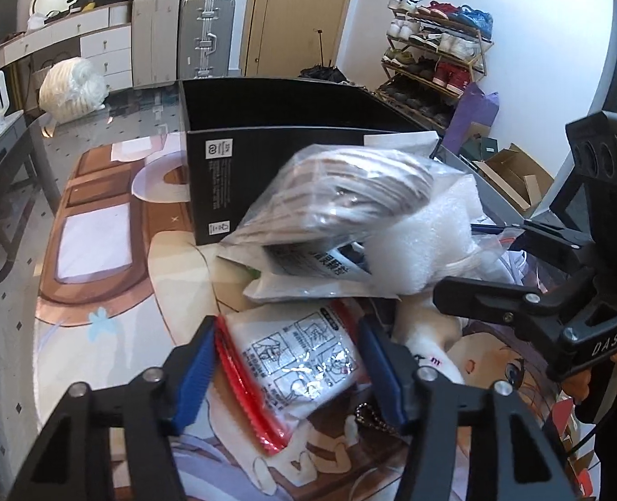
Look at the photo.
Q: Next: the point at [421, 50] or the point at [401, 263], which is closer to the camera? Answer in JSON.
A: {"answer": "point at [401, 263]"}
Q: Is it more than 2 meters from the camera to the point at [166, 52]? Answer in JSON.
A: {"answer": false}
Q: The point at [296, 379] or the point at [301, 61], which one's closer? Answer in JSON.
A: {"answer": "point at [296, 379]"}
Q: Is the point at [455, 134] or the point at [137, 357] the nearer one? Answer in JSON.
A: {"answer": "point at [137, 357]"}
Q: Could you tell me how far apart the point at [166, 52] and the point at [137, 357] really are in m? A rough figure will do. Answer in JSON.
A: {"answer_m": 1.9}
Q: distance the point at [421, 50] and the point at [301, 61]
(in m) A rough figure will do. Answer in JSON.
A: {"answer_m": 1.2}
